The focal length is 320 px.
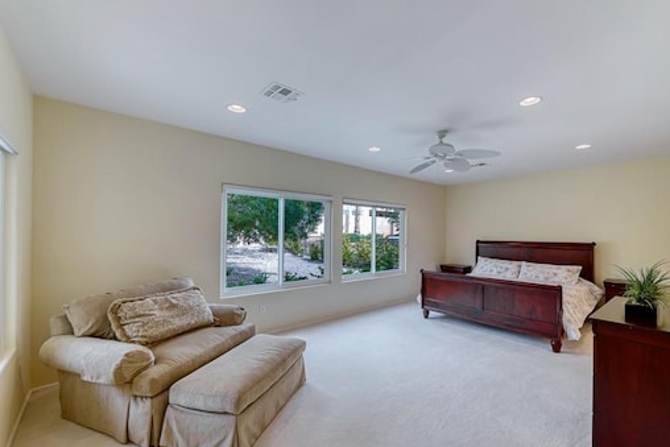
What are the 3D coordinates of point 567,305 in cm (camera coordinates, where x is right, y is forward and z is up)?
(290, 377, -102)

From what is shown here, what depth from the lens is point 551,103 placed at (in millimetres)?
2682

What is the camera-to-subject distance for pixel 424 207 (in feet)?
21.6

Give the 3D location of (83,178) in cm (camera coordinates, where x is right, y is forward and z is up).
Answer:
(-224, 313, 39)

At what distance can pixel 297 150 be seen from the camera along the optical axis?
14.9 feet

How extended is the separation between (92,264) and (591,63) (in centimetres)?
428

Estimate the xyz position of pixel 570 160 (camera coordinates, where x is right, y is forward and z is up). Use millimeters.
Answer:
(3518, 4616, 935)

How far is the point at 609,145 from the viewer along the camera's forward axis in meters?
3.86

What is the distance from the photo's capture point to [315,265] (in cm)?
501

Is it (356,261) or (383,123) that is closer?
(383,123)

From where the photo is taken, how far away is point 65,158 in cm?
306

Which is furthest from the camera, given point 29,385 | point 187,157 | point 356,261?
point 356,261

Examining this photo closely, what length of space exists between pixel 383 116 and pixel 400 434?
2.67 m

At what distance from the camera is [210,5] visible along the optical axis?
173 centimetres

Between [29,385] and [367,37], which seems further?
[29,385]

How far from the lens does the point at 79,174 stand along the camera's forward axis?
123 inches

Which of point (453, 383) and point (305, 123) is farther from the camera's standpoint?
point (305, 123)

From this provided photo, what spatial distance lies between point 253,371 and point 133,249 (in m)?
1.99

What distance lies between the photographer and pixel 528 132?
11.3 feet

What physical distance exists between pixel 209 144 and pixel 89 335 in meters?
2.26

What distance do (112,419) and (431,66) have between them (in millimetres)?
3143

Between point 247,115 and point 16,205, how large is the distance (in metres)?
1.84

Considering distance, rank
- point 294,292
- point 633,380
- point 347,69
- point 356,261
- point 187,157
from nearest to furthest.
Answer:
point 633,380 < point 347,69 < point 187,157 < point 294,292 < point 356,261
